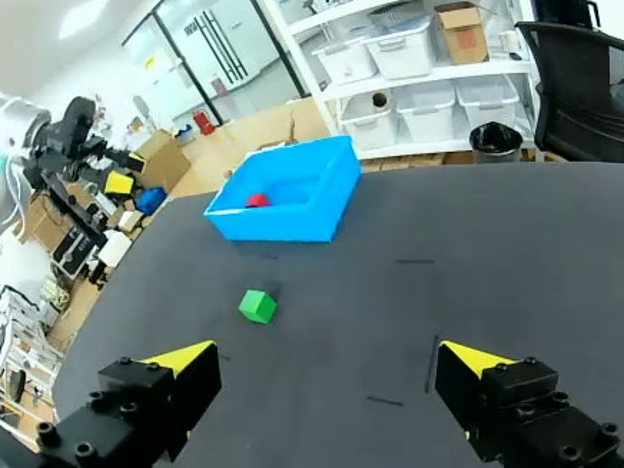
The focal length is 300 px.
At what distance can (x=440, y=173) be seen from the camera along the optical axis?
41.4cm

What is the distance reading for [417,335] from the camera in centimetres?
26.9

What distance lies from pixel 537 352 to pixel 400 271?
0.178 metres

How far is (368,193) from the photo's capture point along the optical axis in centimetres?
45.4

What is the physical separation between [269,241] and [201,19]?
4.011m

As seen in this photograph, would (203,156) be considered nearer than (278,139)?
No

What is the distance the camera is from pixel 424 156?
1553mm

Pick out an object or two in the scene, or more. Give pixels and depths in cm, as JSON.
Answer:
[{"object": "green cube", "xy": [255, 306], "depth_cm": 35.3}, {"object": "box", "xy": [285, 219], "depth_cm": 41.2}]

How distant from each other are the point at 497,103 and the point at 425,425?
140.8cm

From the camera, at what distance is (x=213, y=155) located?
3221 millimetres

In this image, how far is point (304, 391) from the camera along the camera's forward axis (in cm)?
28.1

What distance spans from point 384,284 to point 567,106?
936 mm

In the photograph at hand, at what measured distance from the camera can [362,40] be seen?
1.142 metres

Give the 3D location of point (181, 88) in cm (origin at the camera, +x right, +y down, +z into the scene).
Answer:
(-200.9, -218.3, 387.8)

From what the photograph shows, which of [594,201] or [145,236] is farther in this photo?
[145,236]

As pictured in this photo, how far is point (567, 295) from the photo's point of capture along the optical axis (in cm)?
21.1

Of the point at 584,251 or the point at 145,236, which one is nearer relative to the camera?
the point at 584,251

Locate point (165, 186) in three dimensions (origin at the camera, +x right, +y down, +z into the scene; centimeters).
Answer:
(-168.2, -54.0, 315.0)
